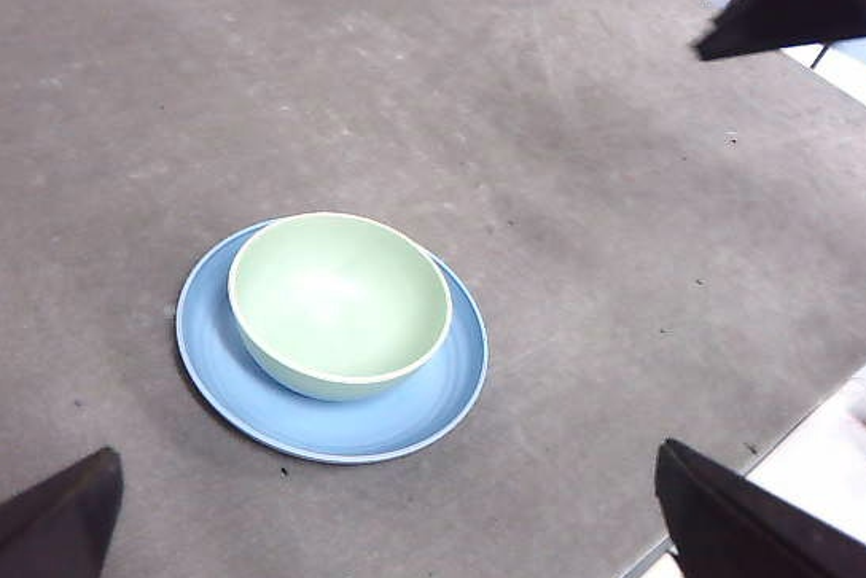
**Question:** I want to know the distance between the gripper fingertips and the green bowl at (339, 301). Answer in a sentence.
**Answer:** The green bowl at (339, 301) is 378mm away.

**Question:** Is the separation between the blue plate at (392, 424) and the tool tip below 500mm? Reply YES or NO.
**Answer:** YES

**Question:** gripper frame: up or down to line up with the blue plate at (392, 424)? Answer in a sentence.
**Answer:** It's down.

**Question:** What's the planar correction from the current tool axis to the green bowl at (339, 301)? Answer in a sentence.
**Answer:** It's 38mm left and 111mm down in the gripper's frame.

